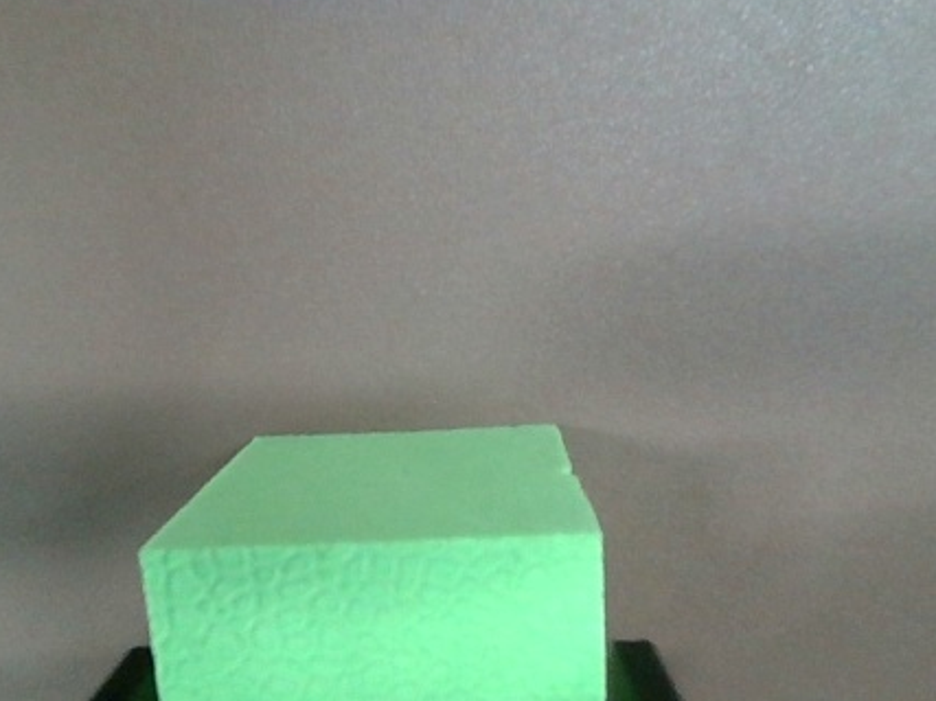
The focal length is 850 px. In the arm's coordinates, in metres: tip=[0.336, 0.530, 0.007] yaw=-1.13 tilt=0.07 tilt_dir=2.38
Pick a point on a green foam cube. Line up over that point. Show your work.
Green foam cube: pixel (380, 667)
Going straight down, the gripper lands at: (396, 662)
Offset right in the picture: about 0.005 m
Offset up in the picture: about 0.027 m
Picture right, in the arm's axes = (cos(yaw), sin(yaw)) = (cos(-1.13), sin(-1.13)) = (0.427, -0.904)
Picture up, in the arm's axes = (-sin(yaw), cos(yaw)) = (0.904, 0.427)
Move = offset right * picture right + offset up * picture up = 0.005 * (0.427, -0.904) + 0.027 * (0.904, 0.427) = (0.027, 0.007) m
Target = tip + move = (0.336, 0.530) + (0.027, 0.007) = (0.363, 0.537) m
Distance to move = sqrt(0.027^2 + 0.007^2) = 0.028 m
Lined up already (within 0.02 m)? 0.028 >= 0.02, so no
